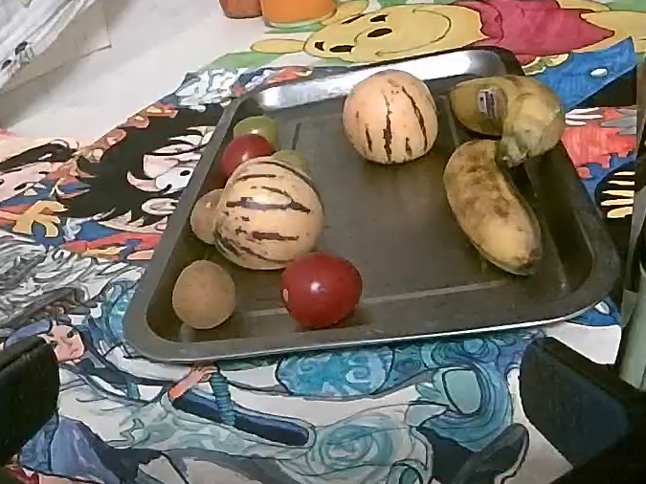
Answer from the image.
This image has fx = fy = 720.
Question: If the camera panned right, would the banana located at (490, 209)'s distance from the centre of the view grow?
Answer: No

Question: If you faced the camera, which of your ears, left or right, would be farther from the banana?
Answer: Right

